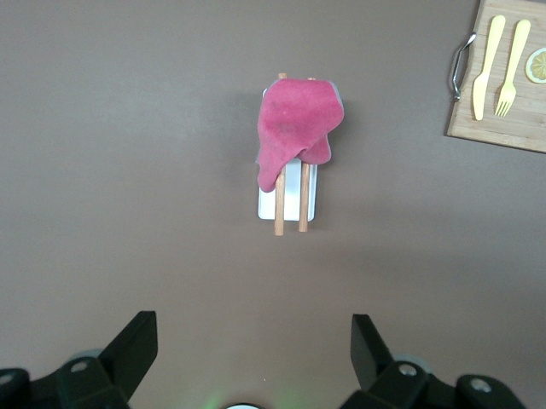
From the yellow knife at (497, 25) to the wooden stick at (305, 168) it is 41.9 cm.
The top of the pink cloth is 17.2 cm above the table.
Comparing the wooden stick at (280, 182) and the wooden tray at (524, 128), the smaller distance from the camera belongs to the wooden stick.
